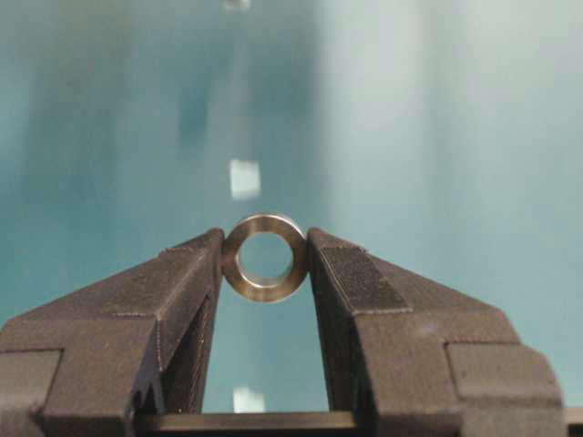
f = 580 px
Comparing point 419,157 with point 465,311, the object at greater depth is point 419,157.
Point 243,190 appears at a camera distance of 24.8 centimetres.
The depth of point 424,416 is 6.5 centimetres.
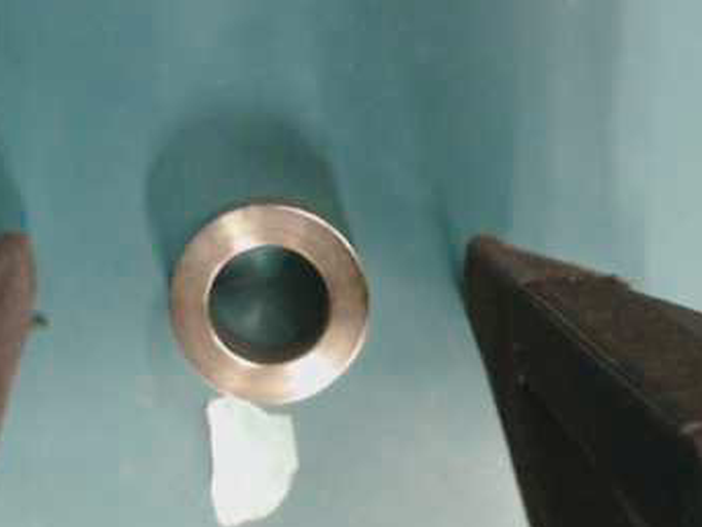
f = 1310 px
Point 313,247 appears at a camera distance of 15.4 centimetres.
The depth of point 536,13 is 16.4 centimetres.
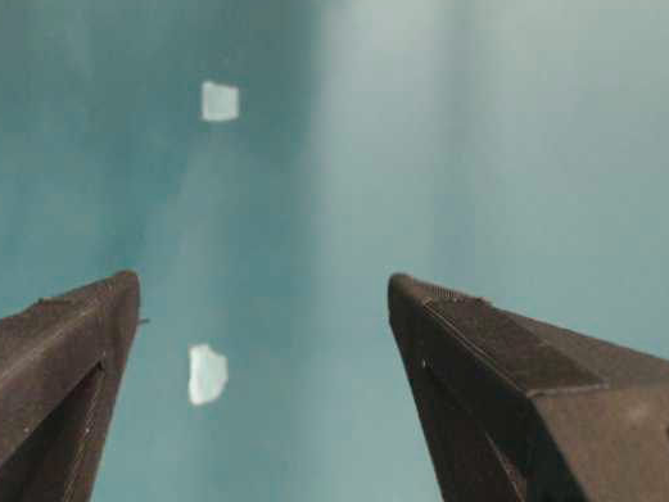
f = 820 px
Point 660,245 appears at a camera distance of 29.5 centimetres.
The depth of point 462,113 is 29.4 centimetres.
